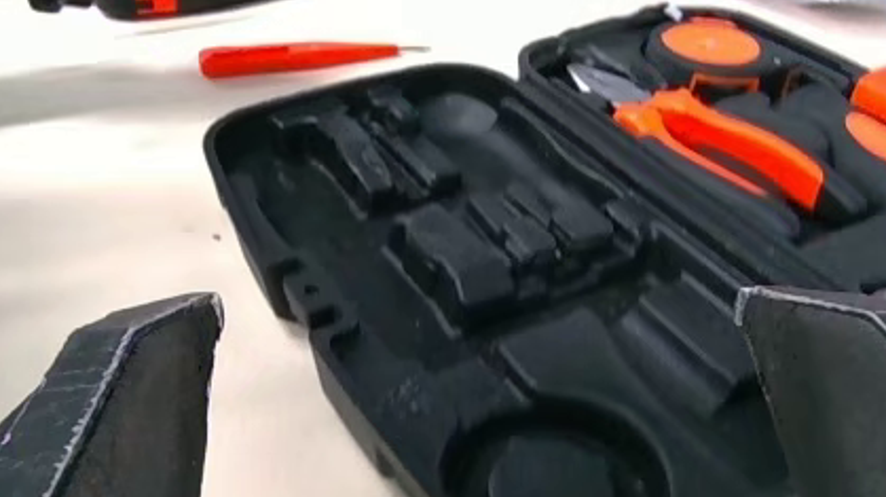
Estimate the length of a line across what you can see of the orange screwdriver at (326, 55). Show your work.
Actual size ≈ 12.3 cm
Edges: (199, 64), (425, 49)
Apparent size = √((425 - 199)² + (64 - 49)²) = 226 px
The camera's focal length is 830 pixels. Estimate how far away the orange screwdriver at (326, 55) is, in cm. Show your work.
Depth = focal length · actual size / apparent size = 830 · 12.3 / 226 = 45.2 cm
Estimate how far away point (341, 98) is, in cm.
35.6
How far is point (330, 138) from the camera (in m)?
0.340
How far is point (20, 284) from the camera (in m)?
0.310
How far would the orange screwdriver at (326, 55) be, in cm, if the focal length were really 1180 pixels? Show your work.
Depth = focal length · actual size / apparent size = 1180 · 12.3 / 226 = 64.2 cm
